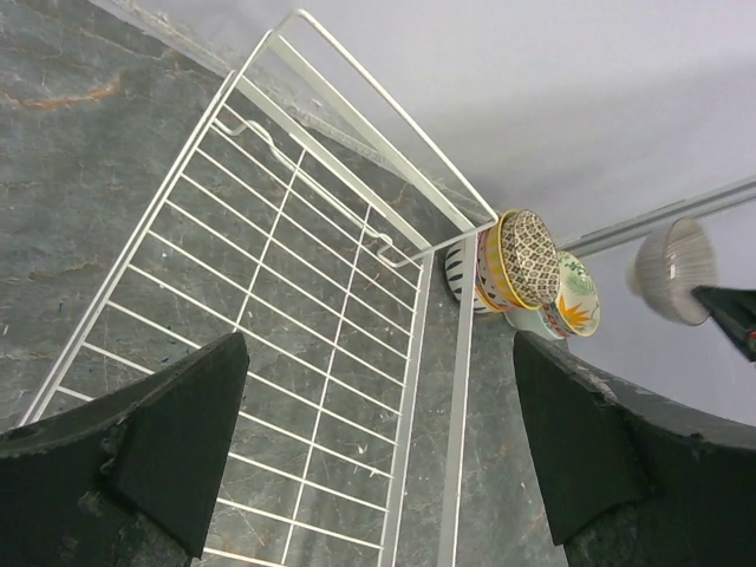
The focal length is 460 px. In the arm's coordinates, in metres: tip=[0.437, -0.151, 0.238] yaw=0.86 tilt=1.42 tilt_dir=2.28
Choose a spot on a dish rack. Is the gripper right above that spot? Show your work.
Dish rack: pixel (261, 248)
Spot straight below the gripper: (130, 431)
Error right in the picture ≈ 0.070 m
Error up in the picture ≈ 0.164 m
Picture right, in the arm's axes = (cos(yaw), sin(yaw)) = (cos(0.86), sin(0.86)) = (0.652, 0.758)
Picture up, in the arm's axes = (-sin(yaw), cos(yaw)) = (-0.758, 0.652)
Move = error right × picture right + error up × picture up = 0.070 × (0.652, 0.758) + 0.164 × (-0.758, 0.652) = (-0.079, 0.160) m
New position = tip + move = (0.437, -0.151) + (-0.079, 0.160) = (0.358, 0.009) m
Length of the move = √((-0.079)² + 0.160²) = 0.178 m
Lined up (within 0.02 m)? 0.178 ≥ 0.02, so no
